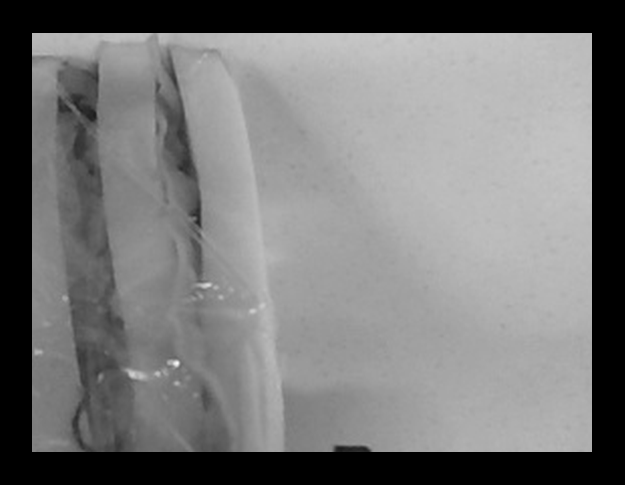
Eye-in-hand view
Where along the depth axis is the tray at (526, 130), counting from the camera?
about 179 mm
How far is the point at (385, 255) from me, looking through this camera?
about 187 mm
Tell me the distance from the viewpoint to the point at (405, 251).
about 187 mm
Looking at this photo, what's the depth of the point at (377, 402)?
about 199 mm
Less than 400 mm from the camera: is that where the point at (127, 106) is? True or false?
true
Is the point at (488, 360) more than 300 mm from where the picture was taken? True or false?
false
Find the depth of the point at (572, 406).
about 201 mm
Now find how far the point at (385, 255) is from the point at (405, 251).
about 5 mm
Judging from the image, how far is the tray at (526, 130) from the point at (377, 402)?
about 74 mm
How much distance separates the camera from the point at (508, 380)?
about 198 mm
